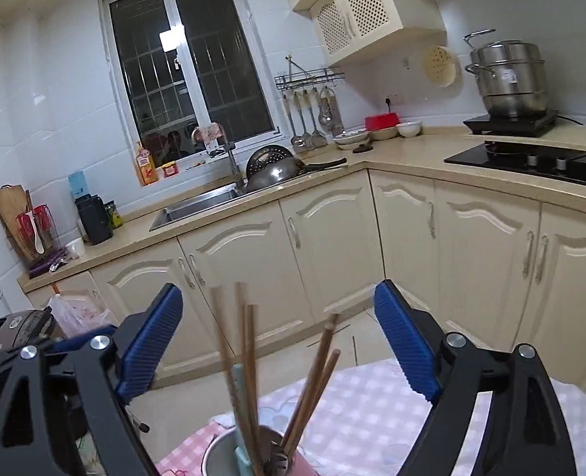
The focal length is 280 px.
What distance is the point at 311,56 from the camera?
1.487m

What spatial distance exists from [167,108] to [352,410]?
1691 mm

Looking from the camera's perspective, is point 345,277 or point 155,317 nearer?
point 155,317

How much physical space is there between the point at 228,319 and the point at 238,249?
33.6 centimetres

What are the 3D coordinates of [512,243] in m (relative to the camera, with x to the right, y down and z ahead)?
(0.610, 0.034, 0.598)

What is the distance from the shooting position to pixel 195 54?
1.348 meters

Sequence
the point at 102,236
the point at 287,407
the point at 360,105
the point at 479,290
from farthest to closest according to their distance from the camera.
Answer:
the point at 360,105, the point at 102,236, the point at 479,290, the point at 287,407

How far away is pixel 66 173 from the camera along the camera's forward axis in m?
1.177

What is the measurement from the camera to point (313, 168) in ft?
3.952

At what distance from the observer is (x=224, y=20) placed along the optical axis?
132.1 cm

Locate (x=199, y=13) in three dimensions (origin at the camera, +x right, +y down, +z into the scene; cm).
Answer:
(-57.6, -139.0, 125.6)

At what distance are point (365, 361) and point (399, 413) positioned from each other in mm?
972

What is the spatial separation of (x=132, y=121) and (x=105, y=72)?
0.363m

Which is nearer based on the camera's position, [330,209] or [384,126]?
[330,209]

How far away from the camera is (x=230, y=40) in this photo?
1385 millimetres

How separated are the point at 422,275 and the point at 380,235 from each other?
1.031 feet

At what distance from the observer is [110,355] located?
6.5cm

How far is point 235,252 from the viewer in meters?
1.110

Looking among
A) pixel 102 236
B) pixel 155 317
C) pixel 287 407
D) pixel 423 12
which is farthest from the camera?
pixel 102 236

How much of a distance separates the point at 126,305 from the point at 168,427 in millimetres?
607

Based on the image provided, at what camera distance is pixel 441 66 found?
105.0 centimetres

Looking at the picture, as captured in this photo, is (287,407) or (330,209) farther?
(330,209)

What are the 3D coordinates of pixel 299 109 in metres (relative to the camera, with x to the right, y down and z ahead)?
(0.046, -0.779, 1.571)
